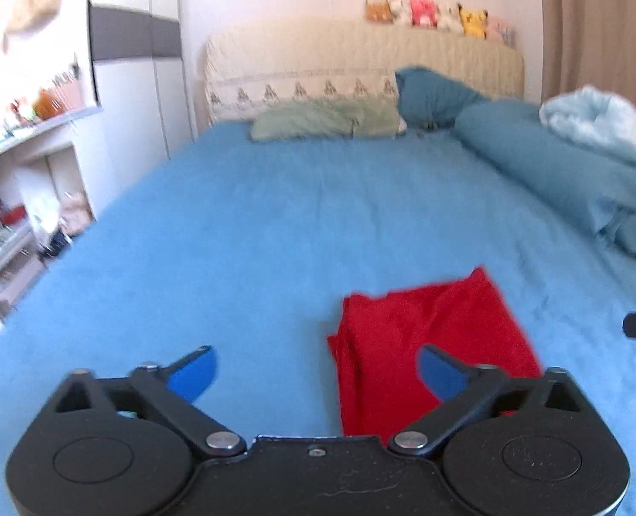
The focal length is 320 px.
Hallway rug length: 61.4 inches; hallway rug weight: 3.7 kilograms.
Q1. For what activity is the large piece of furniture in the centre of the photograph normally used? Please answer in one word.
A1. Sleeping

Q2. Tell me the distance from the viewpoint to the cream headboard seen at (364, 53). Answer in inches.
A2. ~54.7 inches

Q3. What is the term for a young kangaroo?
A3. A joey

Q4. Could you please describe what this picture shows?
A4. The picture shows a bedroom in which a black gripper is positioned above a bed bearing a folded red cloth, with pillows and bedding further back.

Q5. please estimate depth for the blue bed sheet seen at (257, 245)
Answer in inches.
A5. ~21.6 inches

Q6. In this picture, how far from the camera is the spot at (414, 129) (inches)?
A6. ~54.0 inches

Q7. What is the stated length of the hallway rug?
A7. The stated length of the hallway rug is 61.4 inches.

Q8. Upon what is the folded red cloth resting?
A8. The folded red cloth is resting on the blue bed sheet.

